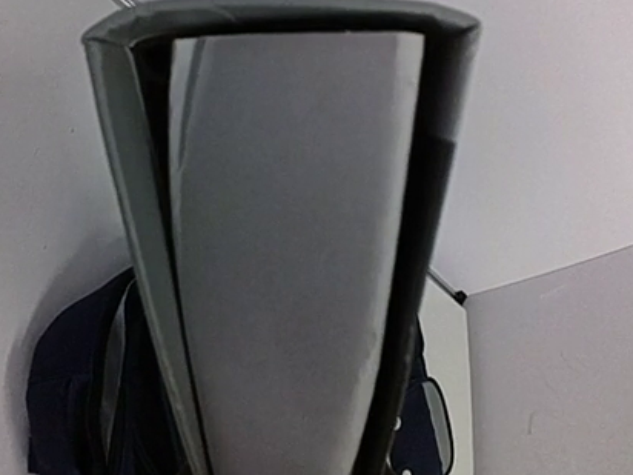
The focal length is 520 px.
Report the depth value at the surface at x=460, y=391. 0.948 m
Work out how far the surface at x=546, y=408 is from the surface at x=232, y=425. 0.999 m
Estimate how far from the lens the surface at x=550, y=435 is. 0.874 m
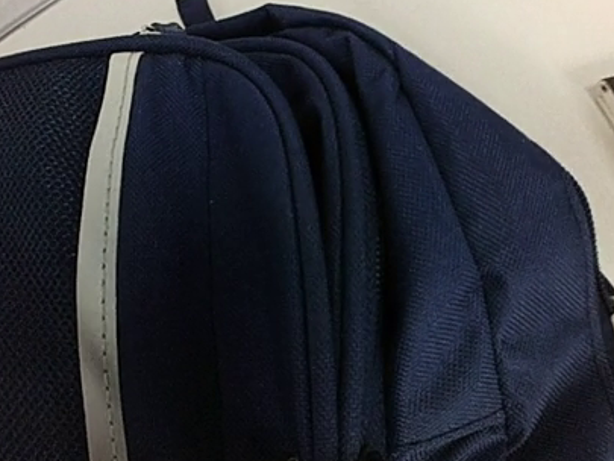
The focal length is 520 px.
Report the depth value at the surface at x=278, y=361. 0.101 m
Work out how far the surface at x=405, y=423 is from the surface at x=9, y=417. 0.090 m
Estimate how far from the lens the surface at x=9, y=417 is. 0.103 m
